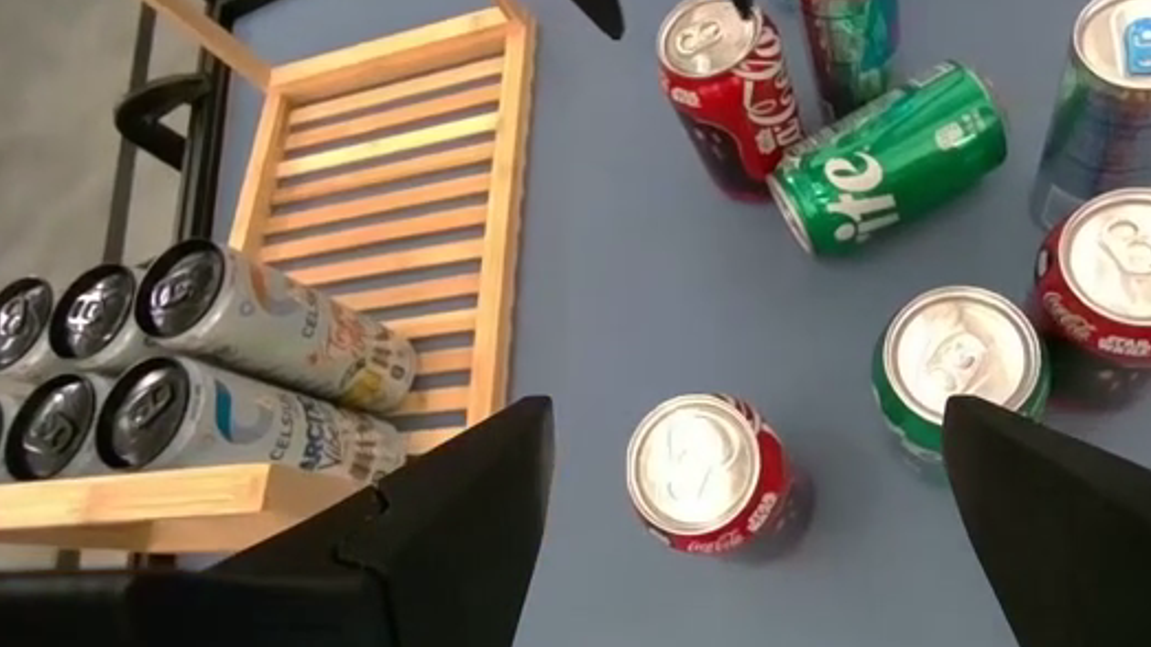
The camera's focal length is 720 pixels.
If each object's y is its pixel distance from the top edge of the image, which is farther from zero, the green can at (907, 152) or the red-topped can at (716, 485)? The red-topped can
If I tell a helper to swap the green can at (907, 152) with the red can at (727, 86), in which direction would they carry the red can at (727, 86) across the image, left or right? Right
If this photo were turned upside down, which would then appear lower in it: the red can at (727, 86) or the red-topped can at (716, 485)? The red can
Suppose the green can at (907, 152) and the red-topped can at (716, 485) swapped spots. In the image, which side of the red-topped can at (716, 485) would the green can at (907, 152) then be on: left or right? Left
